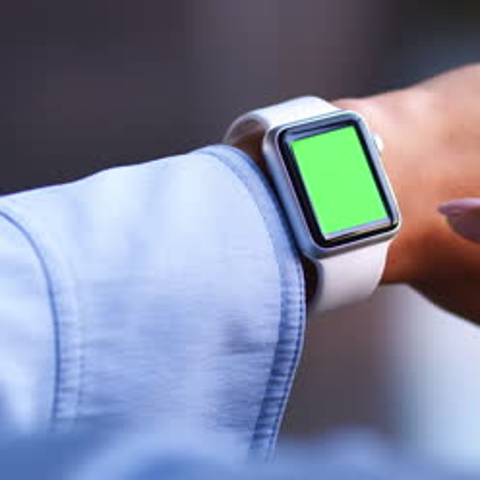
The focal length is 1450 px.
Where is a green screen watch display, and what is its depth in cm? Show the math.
Pixel: (337, 180)
Edge pixels: (310, 124), (362, 237)
Size in the image = √((362 - 310)² + (237 - 124)²) = 124 px
Real size ≈ 3.5 cm
Distance from the camera = focal length · real size / size in the image = 1450 · 3.5 / 124 = 40.9 cm
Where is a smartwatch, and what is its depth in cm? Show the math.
Pixel: (328, 192)
Edge pixels: (293, 99), (368, 295)
Size in the image = √((368 - 293)² + (295 - 99)²) = 210 px
Real size ≈ 6.0 cm
Distance from the camera = focal length · real size / size in the image = 1450 · 6.0 / 210 = 41.4 cm
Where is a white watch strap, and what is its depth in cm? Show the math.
Pixel: (333, 268)
Edge pixels: (273, 107), (359, 300)
Size in the image = √((359 - 273)² + (300 - 107)²) = 211 px
Real size ≈ 6.1 cm
Distance from the camera = focal length · real size / size in the image = 1450 · 6.1 / 211 = 41.9 cm
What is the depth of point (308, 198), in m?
0.41
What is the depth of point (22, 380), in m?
0.36
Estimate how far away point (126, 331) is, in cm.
37.2
